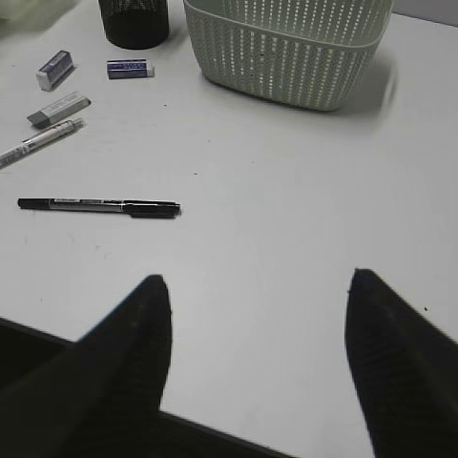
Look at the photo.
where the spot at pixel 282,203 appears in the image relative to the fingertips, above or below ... Above.
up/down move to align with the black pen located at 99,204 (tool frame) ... 0.090 m down.
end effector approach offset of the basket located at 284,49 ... 0.375 m.
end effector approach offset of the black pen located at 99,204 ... 0.277 m.
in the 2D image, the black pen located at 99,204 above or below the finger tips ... Above.
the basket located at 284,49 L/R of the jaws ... Right.
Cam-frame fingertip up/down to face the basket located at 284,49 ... Up.
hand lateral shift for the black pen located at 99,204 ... 0.136 m to the left.
